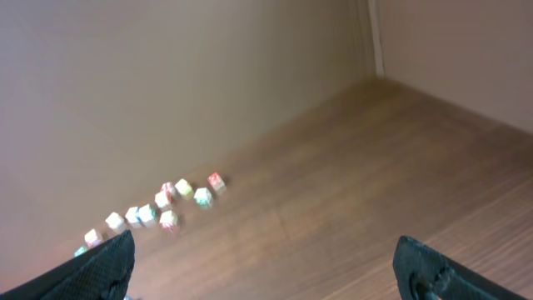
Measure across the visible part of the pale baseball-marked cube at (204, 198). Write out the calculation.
True size ≈ 5.2 cm
Edge pixels: (196, 190), (211, 205)
Size in pixels = sqrt((211 - 196)^2 + (205 - 190)^2) = 21 px
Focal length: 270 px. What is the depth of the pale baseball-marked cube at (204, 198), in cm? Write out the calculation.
Distance from the camera = focal length * true size / size in pixels = 270 * 5.2 / 21 = 66.9 cm
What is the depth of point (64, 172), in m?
0.701
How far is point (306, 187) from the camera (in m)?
0.598
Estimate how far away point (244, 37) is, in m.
0.675
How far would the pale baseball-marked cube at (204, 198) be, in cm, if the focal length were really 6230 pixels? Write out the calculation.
Distance from the camera = focal length * true size / size in pixels = 6230 * 5.2 / 21 = 1542.7 cm
